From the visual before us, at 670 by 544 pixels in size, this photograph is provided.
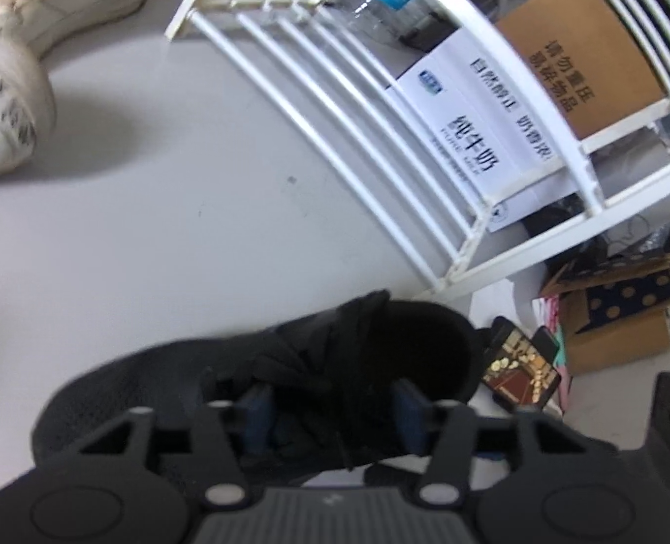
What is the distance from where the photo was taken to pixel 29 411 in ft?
0.48

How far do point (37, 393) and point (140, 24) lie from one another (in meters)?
0.37

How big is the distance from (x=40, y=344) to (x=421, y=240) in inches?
15.23

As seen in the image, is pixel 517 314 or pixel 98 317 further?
pixel 517 314

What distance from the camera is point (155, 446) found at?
75 millimetres

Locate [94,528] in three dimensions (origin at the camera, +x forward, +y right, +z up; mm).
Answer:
(39, -40, -42)

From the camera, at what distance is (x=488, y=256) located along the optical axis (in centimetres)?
52.5

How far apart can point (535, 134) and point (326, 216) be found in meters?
0.33

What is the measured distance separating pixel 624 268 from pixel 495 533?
0.68 m

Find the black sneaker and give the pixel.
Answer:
[139,397]

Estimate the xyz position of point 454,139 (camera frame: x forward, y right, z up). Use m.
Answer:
(0.497, 0.175, 0.199)

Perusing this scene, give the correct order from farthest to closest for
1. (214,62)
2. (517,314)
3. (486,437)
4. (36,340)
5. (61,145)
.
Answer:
1. (517,314)
2. (214,62)
3. (61,145)
4. (36,340)
5. (486,437)

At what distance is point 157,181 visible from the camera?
0.25 m

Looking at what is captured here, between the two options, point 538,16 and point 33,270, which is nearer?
point 33,270

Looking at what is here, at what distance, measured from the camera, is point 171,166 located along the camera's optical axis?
0.865ft

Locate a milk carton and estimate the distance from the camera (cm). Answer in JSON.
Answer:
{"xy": [479, 121], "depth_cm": 46.1}

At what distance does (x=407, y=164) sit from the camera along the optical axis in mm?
472

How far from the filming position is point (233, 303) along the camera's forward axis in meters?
0.26

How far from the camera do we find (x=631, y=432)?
45.6 cm

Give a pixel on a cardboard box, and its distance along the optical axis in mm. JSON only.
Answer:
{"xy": [582, 52], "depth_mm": 446}
